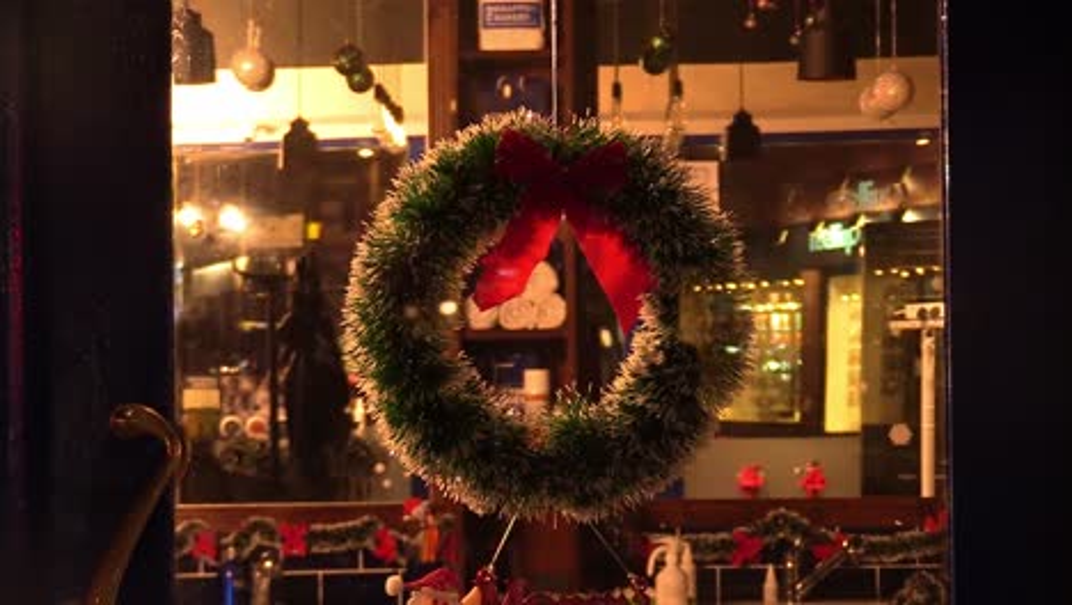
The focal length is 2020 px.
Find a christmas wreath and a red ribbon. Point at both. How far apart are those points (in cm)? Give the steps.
Christmas wreath: at (500, 246), depth ~ 207.3 cm
Red ribbon: at (550, 211), depth ~ 205.2 cm
Gap in the image plane ~ 6.2 cm
Depth gap = 207.3 - 205.2 = 2.1 cm
Straight-line distance = sqrt(gap in the image plane**2 + depth gap**2) = sqrt(6.2**2 + 2.1**2) = 6.5 cm
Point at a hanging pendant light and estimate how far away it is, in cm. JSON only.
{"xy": [741, 131], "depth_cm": 348.9}
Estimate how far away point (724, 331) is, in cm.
203.7
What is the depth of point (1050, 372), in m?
1.816
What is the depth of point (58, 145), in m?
1.760
